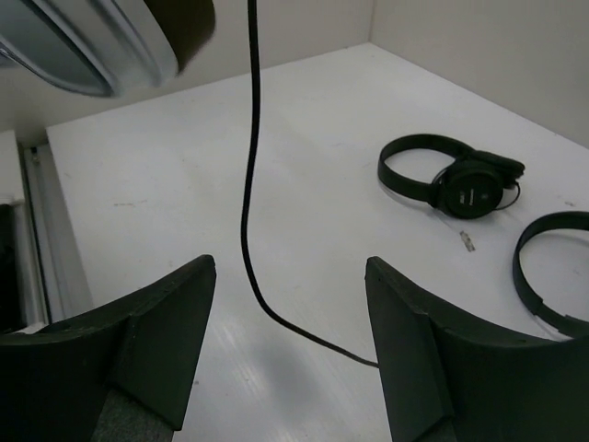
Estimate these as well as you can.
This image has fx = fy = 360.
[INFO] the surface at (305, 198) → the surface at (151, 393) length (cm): 38.8
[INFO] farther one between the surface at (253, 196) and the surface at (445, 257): surface at (253, 196)
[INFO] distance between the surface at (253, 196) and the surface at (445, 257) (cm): 24.4
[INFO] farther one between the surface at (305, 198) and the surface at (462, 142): surface at (462, 142)
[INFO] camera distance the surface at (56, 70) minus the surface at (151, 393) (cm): 3.9
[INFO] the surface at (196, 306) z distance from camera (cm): 12.3
